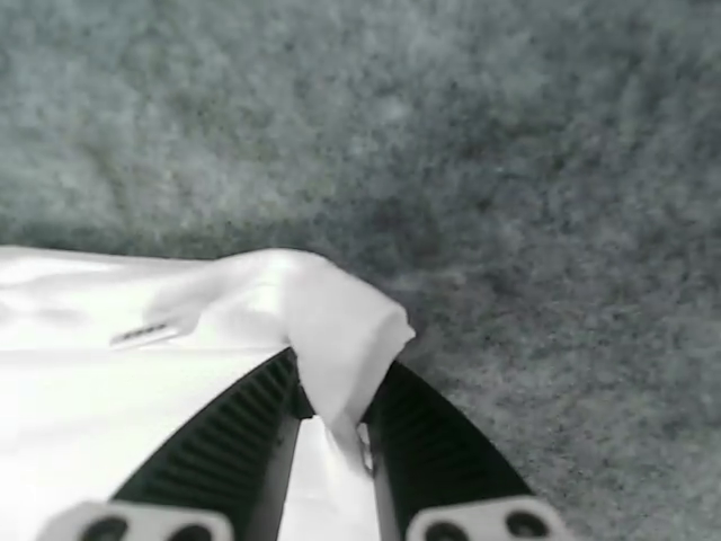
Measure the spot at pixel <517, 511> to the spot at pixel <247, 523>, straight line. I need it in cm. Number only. 4.0
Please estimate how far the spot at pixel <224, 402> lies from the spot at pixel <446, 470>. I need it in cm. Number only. 4.5
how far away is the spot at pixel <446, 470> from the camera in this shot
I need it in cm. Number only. 8.7
